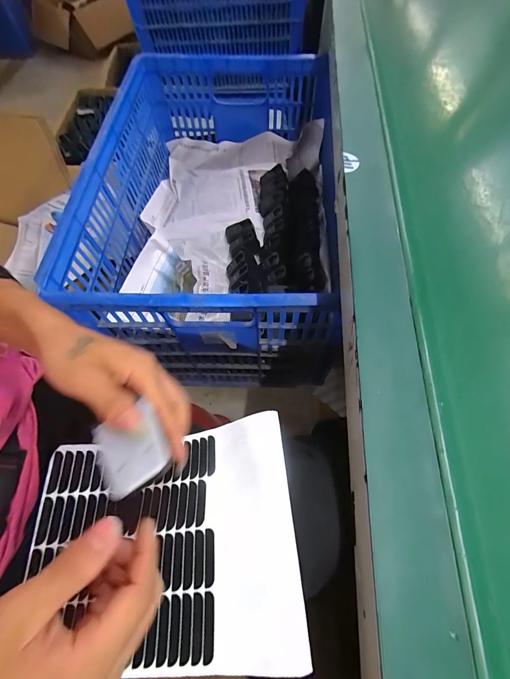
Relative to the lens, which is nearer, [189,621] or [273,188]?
[189,621]

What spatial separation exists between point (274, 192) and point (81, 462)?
64.5 cm

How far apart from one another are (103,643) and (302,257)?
1.952ft

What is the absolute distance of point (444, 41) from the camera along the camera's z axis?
1.205 meters

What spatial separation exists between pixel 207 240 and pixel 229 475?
1.923ft

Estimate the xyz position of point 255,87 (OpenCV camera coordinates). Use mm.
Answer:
(4, -896, 1048)

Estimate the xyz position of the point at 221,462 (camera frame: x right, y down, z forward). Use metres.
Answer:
(-0.030, 0.113, 0.281)

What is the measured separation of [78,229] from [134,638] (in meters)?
0.521

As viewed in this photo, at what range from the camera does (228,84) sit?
3.628ft

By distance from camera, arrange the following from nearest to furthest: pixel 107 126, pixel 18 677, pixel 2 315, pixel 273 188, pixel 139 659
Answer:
1. pixel 18 677
2. pixel 139 659
3. pixel 2 315
4. pixel 107 126
5. pixel 273 188

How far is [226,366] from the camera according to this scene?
642 millimetres

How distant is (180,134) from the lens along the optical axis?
0.813 meters

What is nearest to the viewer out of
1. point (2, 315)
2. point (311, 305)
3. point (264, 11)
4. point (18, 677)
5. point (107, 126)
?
point (18, 677)

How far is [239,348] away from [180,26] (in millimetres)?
1170

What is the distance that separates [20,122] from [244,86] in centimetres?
72.7

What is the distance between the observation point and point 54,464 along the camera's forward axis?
29.4 cm

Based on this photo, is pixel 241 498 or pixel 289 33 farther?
pixel 289 33

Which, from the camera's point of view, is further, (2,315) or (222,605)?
(2,315)

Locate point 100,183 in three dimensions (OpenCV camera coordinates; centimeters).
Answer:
(-27.3, -28.1, 54.0)

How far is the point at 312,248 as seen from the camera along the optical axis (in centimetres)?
63.3

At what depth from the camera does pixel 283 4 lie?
92.3cm

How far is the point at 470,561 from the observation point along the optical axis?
0.197m

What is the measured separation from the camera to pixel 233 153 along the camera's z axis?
0.812 metres
